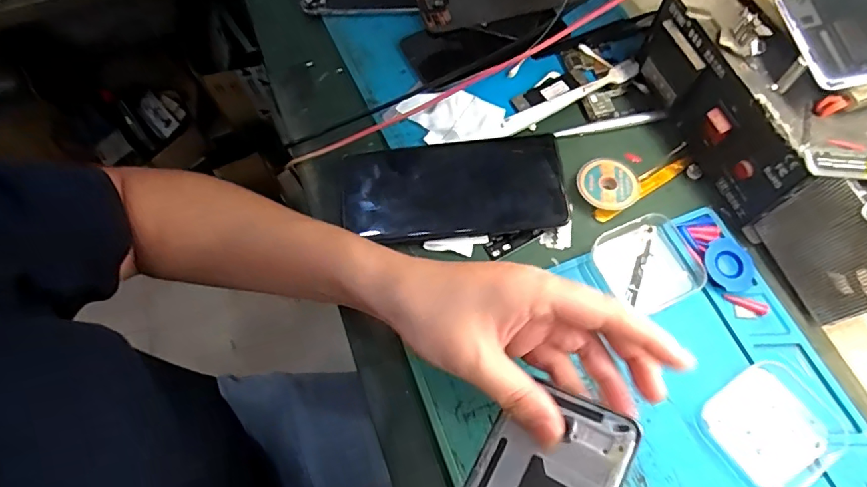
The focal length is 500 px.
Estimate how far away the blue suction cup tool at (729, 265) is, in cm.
35.0
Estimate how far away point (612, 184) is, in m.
0.378
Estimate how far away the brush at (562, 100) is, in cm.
41.0
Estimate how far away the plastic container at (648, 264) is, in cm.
35.2
